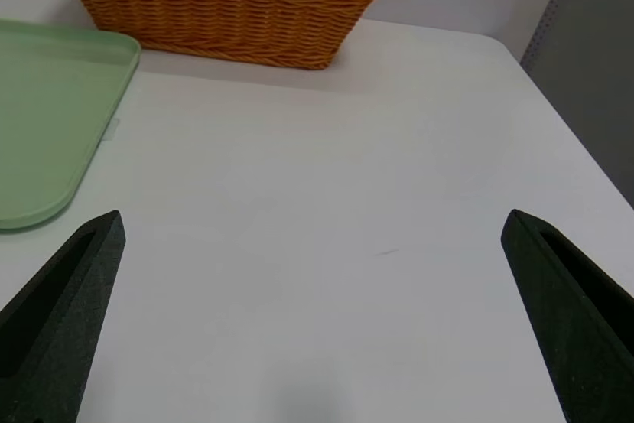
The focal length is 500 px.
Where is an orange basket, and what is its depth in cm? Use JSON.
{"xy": [266, 16], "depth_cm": 42.9}
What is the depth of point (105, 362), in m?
0.23
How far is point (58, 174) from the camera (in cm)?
32.0
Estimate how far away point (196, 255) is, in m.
0.29
